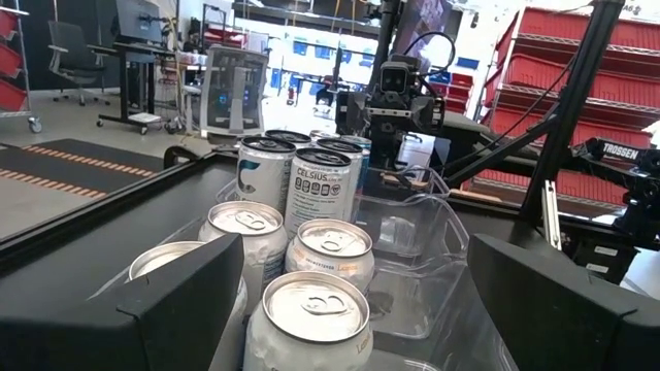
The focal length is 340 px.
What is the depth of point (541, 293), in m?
0.075
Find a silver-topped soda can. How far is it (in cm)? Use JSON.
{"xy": [310, 335], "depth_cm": 15.1}
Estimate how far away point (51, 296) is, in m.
0.318
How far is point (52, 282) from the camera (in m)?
0.334
